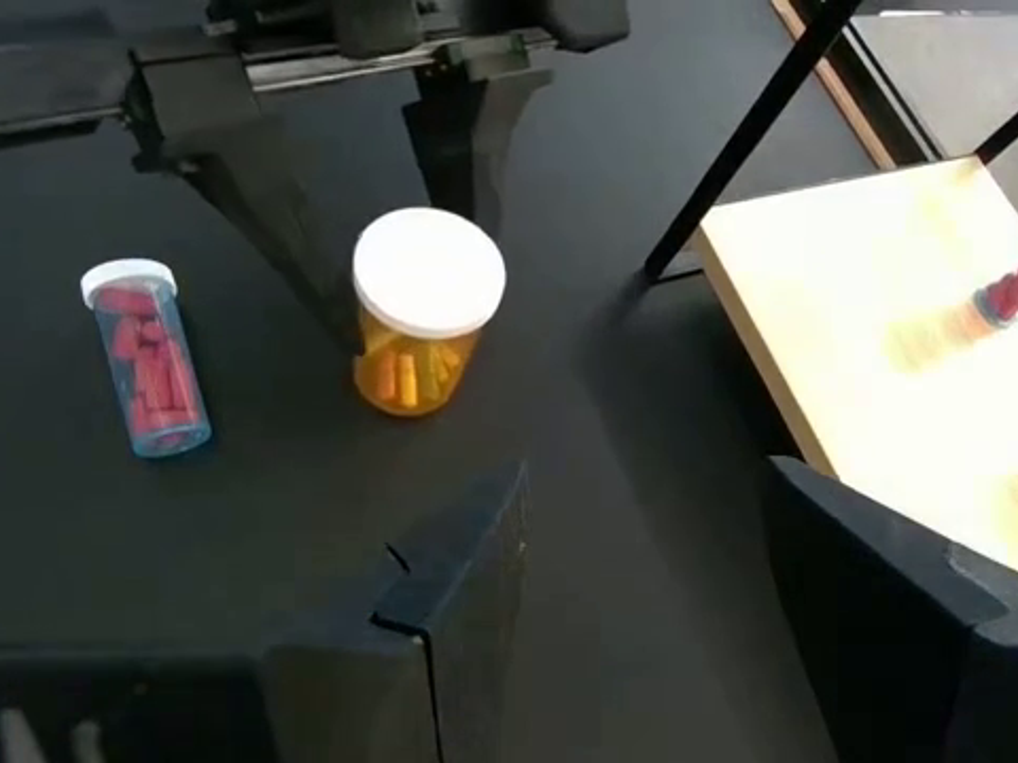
Judging from the image, the red-pill bottle located at (126, 285) is about 2.6 in long.
In the real scene, the black post located at (781, 81) and the red-pill bottle located at (126, 285) are separated by 8.8 in, point to point.
The distance between the lens and the red-pill bottle located at (126, 285) is 8.8 in.
The black post located at (781, 81) lies at roughly 8.8 in from the camera.
